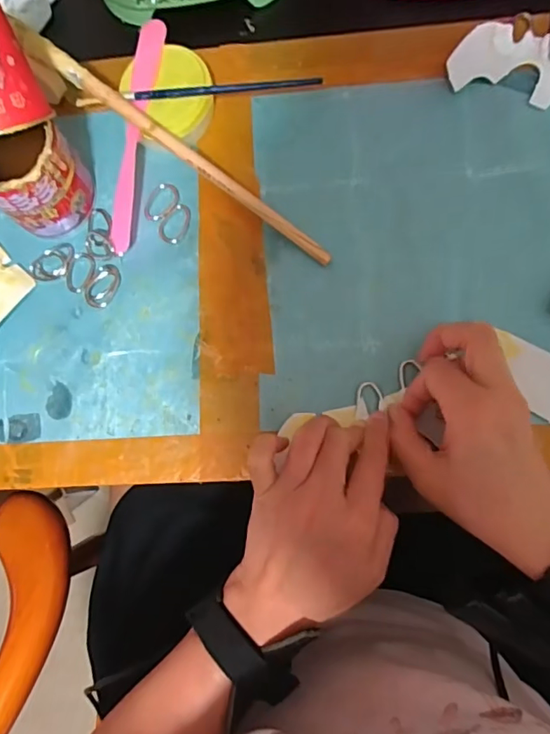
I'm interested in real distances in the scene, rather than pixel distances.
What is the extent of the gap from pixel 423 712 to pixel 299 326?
0.25 metres

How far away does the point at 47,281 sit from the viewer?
0.38m

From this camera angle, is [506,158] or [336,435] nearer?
[336,435]

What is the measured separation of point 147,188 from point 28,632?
1.213 ft

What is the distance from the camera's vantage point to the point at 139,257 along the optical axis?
14.75 inches

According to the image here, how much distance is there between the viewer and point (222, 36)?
39.7cm

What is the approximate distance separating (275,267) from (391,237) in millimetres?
84

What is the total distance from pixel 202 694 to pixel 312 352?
0.22 meters

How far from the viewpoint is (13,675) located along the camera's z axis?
0.38 metres

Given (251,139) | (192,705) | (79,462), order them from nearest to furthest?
(192,705) → (79,462) → (251,139)

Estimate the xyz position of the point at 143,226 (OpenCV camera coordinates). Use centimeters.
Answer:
(-9.8, -10.1, 38.0)

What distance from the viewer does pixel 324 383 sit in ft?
1.16

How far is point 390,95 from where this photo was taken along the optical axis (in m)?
0.38

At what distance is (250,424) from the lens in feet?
1.16

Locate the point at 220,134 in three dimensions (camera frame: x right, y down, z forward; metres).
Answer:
(-0.041, -0.168, 0.387)

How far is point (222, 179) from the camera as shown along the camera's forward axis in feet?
1.17

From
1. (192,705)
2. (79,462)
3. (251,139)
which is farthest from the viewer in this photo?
(251,139)

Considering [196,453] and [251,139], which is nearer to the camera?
[196,453]

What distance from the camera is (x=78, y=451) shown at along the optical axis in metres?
0.35

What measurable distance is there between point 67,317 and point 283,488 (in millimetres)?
206

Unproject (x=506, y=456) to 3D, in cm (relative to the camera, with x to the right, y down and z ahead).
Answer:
(12.6, 5.0, 27.8)

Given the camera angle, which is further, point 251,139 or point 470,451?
point 251,139

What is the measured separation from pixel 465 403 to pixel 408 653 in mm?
176
